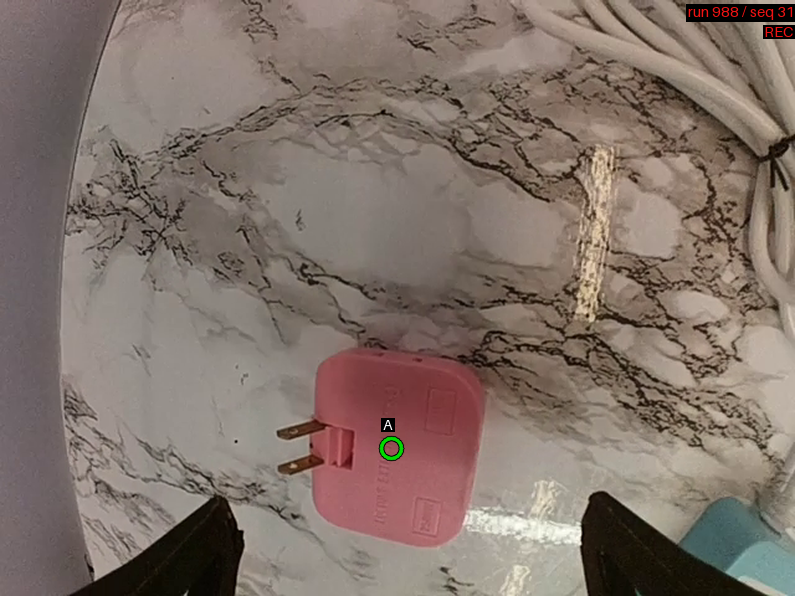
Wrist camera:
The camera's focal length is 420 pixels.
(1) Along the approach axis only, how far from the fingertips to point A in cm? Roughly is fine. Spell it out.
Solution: Three centimetres.
